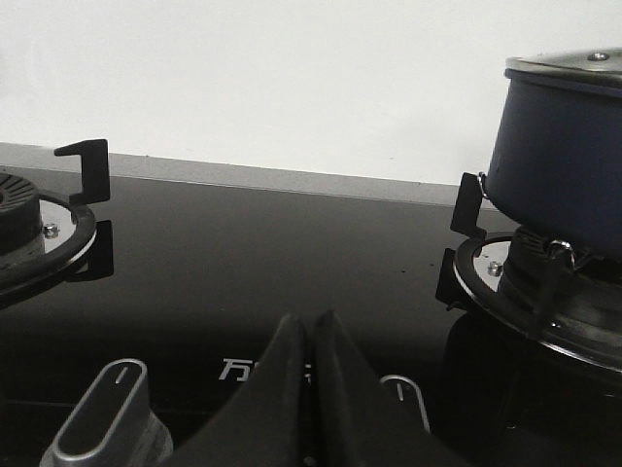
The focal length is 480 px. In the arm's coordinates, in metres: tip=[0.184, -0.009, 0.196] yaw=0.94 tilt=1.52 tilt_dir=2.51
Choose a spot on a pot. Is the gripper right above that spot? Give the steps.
Pot: pixel (564, 157)
Spot straight below the gripper: below the image
Offset right in the image ~ 0.132 m
Offset up in the image ~ 0.145 m
Image right, in the arm's axes = (cos(yaw), sin(yaw)) = (cos(0.94), sin(0.94)) = (0.590, 0.808)
Image up, in the arm's axes = (-sin(yaw), cos(yaw)) = (-0.808, 0.590)
Move = offset right * image right + offset up * image up = 0.132 * (0.590, 0.808) + 0.145 * (-0.808, 0.590) = (-0.039, 0.192) m
Target = tip + move = (0.184, -0.009) + (-0.039, 0.192) = (0.145, 0.183) m
Length of the move = sqrt((-0.039)**2 + 0.192**2) = 0.196 m
Lined up (within 0.02 m)? 0.196 >= 0.02, so no
